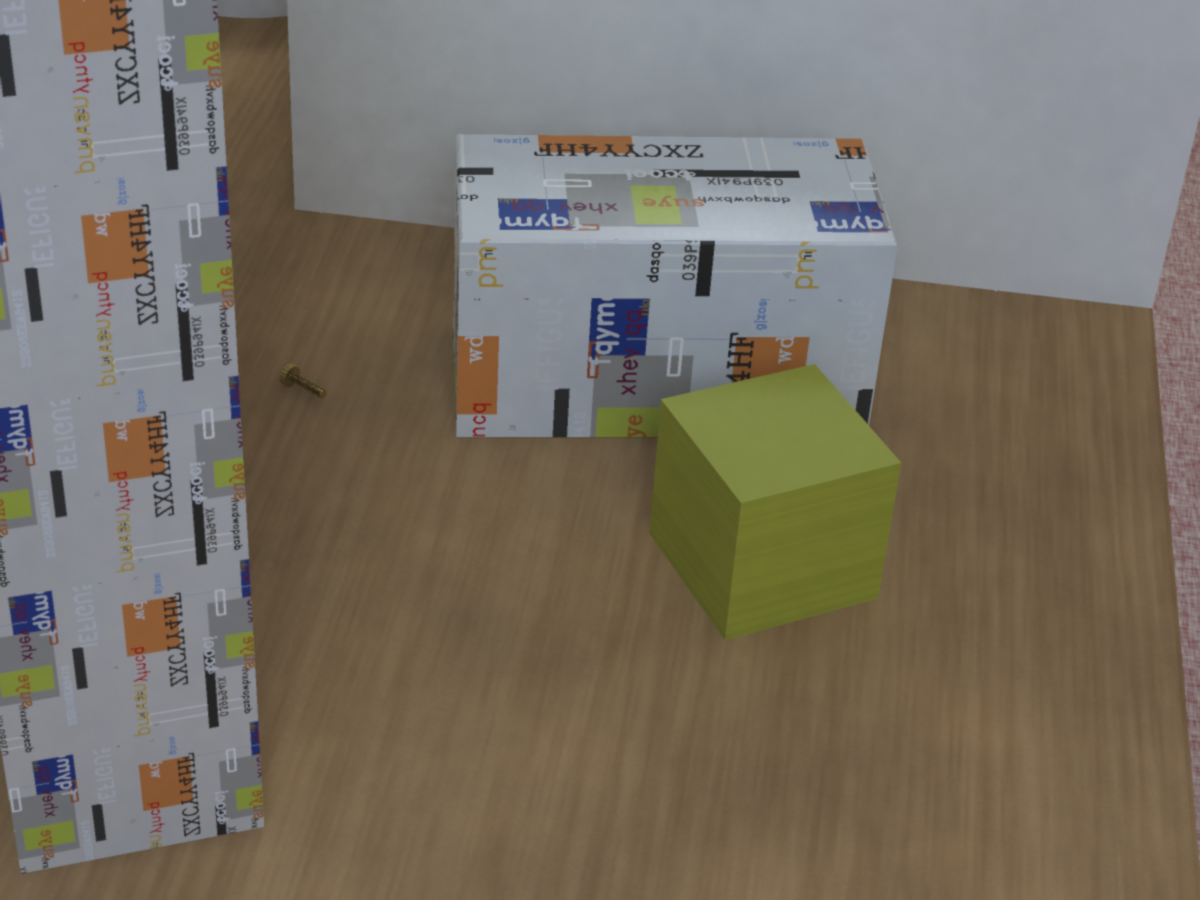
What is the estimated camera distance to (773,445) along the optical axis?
61.1 cm

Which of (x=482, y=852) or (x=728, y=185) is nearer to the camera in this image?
(x=482, y=852)

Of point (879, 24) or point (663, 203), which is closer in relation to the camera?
point (663, 203)

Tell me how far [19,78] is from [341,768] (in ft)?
0.732

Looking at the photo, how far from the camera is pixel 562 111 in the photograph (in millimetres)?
749

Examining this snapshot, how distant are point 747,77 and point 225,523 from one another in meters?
0.305

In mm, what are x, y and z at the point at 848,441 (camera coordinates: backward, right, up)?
(-614, 68, 2)

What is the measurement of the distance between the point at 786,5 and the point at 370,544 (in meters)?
0.223

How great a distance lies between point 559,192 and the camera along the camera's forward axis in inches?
26.22

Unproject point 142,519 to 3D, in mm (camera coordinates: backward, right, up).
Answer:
(-486, -100, -15)

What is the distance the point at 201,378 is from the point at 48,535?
0.050m

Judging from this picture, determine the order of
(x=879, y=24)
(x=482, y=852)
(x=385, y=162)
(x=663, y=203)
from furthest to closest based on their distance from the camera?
(x=385, y=162)
(x=879, y=24)
(x=663, y=203)
(x=482, y=852)

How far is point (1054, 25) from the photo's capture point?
27.83 inches

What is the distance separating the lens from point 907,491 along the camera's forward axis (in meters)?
0.678

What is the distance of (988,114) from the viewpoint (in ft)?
2.391

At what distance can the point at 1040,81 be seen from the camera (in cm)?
71.9

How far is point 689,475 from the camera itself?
618mm
